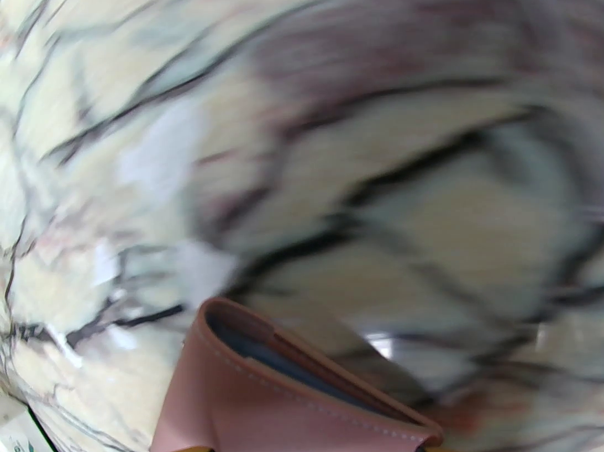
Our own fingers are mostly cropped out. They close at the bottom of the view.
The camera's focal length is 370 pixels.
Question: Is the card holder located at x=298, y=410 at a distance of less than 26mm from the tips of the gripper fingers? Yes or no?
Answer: yes

